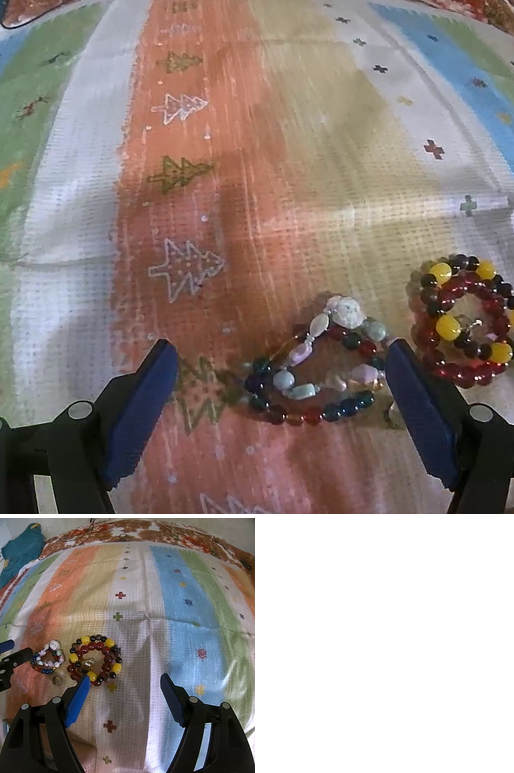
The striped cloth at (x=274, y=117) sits 24 cm from the camera.
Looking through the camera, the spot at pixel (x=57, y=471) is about 5 cm away.
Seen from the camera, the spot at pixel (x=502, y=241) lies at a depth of 19 cm.
